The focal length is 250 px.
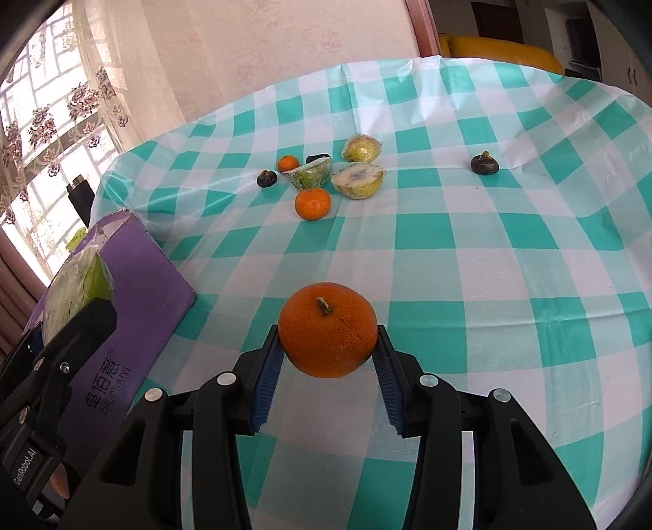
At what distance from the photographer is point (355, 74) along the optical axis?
365mm

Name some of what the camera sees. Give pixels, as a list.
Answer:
- melon (77, 287)

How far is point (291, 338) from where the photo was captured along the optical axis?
10.1 cm

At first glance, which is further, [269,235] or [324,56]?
[324,56]

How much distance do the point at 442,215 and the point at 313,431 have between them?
231mm

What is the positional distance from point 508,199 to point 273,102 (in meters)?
0.469

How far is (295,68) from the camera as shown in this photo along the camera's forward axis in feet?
2.209

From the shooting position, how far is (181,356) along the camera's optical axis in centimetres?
20.4

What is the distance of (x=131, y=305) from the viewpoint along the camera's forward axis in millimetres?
182

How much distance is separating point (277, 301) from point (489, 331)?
17.5cm

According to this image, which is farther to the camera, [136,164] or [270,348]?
[136,164]

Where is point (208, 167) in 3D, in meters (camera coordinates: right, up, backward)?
(-0.237, 0.205, -0.428)

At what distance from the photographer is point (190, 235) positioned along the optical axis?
38.1 centimetres

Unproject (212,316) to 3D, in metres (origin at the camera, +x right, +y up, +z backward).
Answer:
(-0.115, -0.045, -0.230)

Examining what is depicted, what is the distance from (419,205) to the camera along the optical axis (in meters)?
0.263

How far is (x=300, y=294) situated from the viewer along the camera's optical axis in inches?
4.41

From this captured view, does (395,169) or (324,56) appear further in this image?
(324,56)

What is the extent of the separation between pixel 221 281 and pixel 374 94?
1.340 feet
